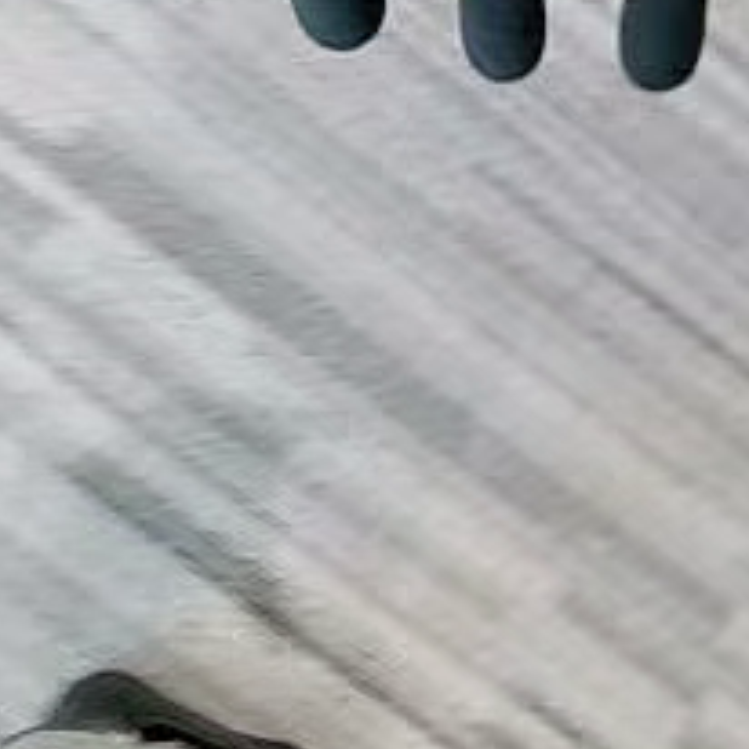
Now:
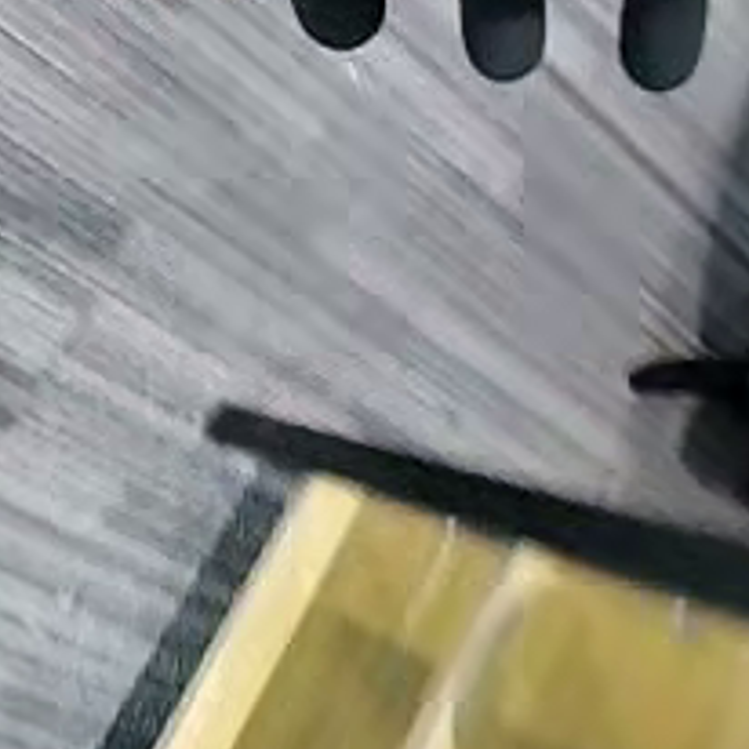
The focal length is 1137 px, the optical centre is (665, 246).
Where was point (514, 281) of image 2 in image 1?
out of view
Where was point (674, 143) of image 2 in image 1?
out of view
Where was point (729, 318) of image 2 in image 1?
out of view
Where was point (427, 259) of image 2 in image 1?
out of view
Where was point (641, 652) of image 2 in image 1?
out of view
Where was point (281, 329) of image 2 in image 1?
out of view
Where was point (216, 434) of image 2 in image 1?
out of view
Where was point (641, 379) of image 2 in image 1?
out of view
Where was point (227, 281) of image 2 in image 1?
out of view
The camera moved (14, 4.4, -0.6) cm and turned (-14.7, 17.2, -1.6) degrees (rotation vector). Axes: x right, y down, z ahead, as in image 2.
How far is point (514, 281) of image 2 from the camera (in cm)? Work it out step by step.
Match in image 1: out of view, so can't triangulate
Depth: about 76.6 cm
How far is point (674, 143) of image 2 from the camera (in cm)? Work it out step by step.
Match in image 1: out of view, so can't triangulate
Depth: about 85.4 cm
